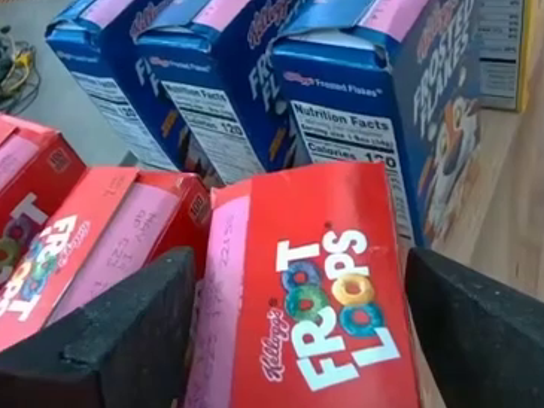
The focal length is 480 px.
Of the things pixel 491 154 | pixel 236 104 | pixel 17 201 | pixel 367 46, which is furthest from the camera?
pixel 491 154

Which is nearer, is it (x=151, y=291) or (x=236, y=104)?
(x=151, y=291)

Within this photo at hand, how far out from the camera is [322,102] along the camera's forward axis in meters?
0.15

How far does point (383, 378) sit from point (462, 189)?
0.16m

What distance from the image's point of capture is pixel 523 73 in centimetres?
23.1

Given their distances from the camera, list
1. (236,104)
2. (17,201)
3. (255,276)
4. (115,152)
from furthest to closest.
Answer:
(115,152) → (236,104) → (17,201) → (255,276)

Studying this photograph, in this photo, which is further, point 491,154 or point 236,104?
point 491,154

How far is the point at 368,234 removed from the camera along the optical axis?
0.09m

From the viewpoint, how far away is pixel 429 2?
0.460 ft

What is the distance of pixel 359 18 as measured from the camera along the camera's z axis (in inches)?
5.28

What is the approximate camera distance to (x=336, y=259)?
0.301 ft

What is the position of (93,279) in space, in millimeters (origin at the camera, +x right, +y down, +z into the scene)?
(-40, 17, 107)

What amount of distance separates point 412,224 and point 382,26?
0.256ft

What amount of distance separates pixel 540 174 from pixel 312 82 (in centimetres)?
19.4

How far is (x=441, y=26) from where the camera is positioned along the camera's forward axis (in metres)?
0.15

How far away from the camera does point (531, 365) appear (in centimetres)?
6.7

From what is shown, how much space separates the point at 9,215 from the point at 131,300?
10.0 centimetres

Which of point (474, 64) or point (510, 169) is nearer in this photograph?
point (474, 64)

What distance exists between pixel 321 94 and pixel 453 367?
0.292 ft

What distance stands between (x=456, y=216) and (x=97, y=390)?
0.639 ft

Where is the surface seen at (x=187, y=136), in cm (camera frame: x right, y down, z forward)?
(-4.4, -3.5, 24.8)

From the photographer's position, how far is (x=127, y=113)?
228mm

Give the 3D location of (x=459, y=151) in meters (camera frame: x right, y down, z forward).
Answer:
(0.077, -0.022, 0.200)
